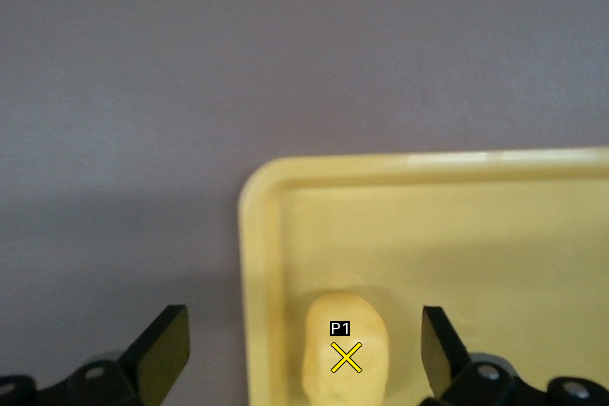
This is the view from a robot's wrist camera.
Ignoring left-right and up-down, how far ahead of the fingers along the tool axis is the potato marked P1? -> 10 centimeters.
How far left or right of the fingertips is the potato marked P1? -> 2 centimeters right.
